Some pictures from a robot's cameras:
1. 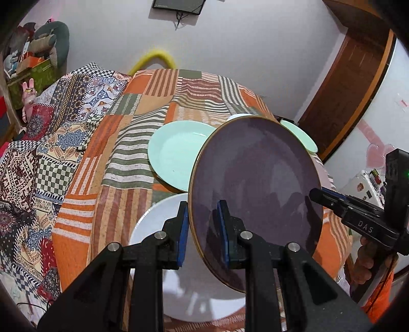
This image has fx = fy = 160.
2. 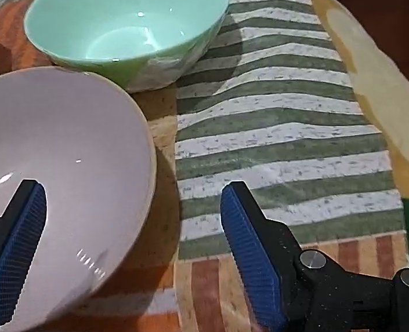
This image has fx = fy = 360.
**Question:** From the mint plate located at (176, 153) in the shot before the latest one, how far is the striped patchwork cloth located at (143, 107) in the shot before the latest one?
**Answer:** 10.8 in

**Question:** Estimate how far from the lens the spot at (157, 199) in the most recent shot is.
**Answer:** 7.6 in

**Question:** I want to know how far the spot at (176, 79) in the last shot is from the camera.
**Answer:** 8.7 in

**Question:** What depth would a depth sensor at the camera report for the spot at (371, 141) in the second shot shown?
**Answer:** 7.9 in

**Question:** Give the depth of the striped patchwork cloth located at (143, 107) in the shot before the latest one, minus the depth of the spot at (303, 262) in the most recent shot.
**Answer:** 15.2 in

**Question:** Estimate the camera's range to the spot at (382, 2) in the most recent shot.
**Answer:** 49.9 in

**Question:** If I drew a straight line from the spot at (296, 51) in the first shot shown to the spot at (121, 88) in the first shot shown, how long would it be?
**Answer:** 75.0 in

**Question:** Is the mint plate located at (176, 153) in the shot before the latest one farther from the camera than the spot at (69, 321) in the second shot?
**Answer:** Yes

